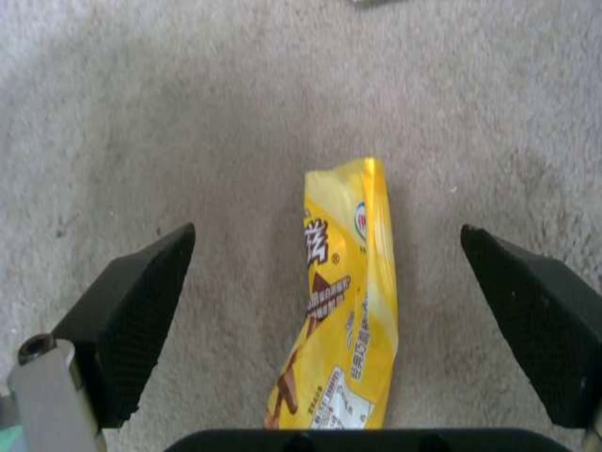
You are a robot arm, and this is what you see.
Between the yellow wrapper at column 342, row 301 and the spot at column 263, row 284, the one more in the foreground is the yellow wrapper at column 342, row 301.
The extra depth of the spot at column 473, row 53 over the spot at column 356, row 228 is 0.03 metres.
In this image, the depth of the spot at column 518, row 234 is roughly 0.18 metres.
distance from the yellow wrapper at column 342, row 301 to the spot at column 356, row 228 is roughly 0.03 metres
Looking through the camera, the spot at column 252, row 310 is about 0.20 metres away.
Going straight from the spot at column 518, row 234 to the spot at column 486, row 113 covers 0.06 metres.
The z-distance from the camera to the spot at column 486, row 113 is 0.19 metres.
